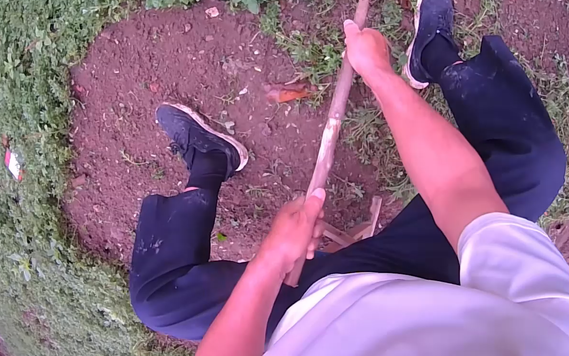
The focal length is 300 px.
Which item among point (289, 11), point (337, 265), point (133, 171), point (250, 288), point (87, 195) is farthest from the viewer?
point (87, 195)

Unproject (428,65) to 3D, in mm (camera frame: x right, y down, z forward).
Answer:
(314, -244, 551)

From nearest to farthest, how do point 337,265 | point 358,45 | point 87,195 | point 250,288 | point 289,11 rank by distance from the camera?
point 250,288
point 358,45
point 337,265
point 289,11
point 87,195

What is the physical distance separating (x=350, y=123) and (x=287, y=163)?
19.8 centimetres

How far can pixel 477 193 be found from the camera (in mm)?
276

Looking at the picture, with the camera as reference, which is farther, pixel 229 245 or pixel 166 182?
pixel 229 245

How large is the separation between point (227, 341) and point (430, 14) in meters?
0.74

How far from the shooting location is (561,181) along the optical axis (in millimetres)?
271

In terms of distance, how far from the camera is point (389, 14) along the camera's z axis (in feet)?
1.88

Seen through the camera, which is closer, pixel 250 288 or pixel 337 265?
pixel 250 288

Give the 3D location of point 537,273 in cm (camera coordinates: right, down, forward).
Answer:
(19.6, 7.5, 15.6)

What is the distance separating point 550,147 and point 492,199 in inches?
4.86

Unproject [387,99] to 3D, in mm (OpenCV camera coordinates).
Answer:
(147, -112, 392)

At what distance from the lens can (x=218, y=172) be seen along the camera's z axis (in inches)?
26.36

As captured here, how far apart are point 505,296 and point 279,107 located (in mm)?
651

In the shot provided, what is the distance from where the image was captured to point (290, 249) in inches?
14.98

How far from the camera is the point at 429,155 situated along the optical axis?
32.8 centimetres

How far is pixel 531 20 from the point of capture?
534 millimetres

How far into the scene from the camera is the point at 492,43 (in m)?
0.38

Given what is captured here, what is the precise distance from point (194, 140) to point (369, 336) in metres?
0.57

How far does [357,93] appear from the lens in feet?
2.28

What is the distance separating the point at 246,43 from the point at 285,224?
0.49 m
